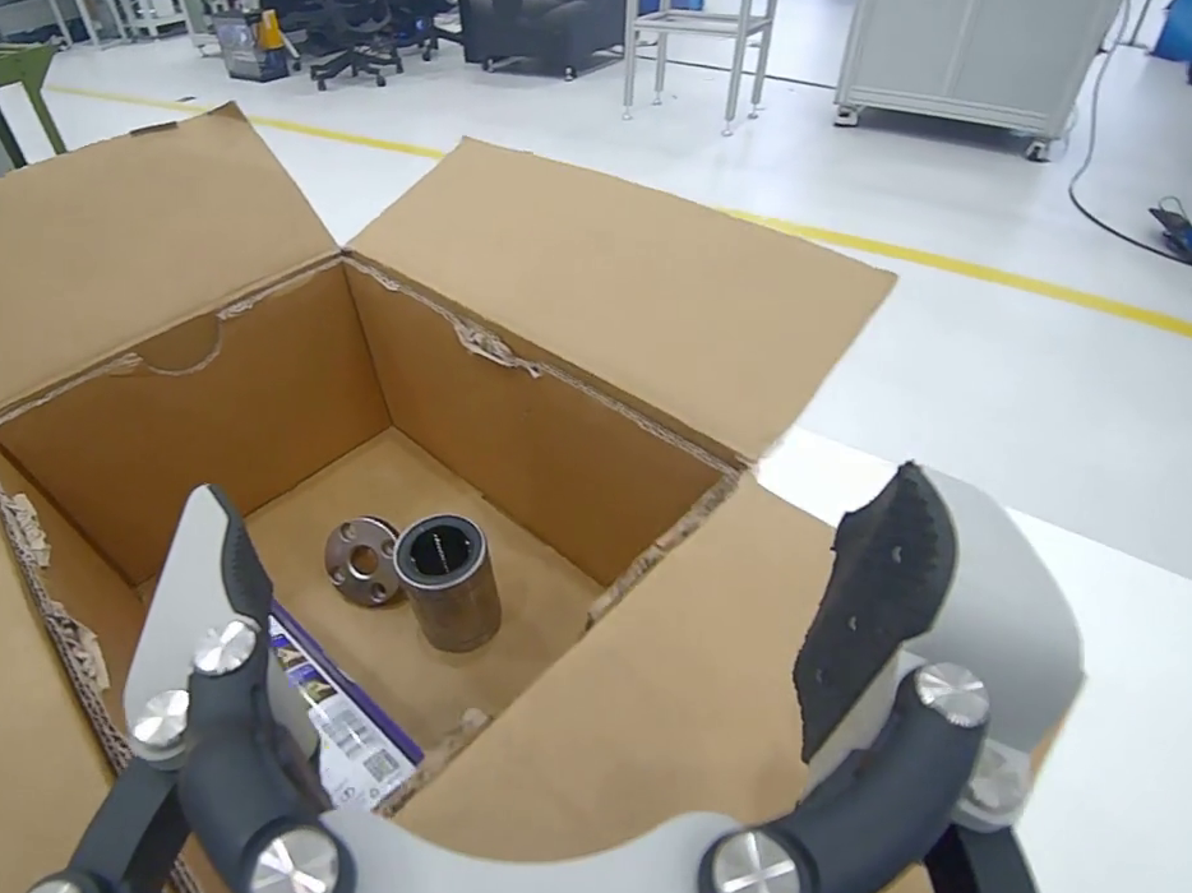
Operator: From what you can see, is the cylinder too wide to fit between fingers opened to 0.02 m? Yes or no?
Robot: yes
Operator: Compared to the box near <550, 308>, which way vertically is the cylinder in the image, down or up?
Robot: down
